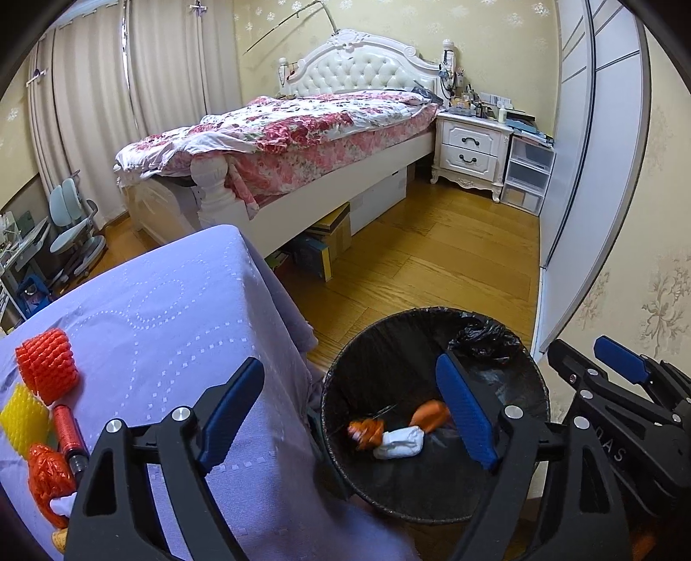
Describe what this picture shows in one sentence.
A bedroom with a floral-covered bed and a white nightstand is seen behind black and blue grippers, with a lavender-covered surface holding colorful items and a black-lined bin in front.
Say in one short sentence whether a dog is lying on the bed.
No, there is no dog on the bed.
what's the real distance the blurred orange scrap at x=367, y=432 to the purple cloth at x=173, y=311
25.7 centimetres
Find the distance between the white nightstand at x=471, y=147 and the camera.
142.7 centimetres
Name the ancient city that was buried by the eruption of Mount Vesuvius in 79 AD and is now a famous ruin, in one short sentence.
The city was Pompeii.
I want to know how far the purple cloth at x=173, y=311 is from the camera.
18.8 centimetres
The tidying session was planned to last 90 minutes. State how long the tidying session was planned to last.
90 minutes
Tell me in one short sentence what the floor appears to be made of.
The floor appears to be made of wood planks.
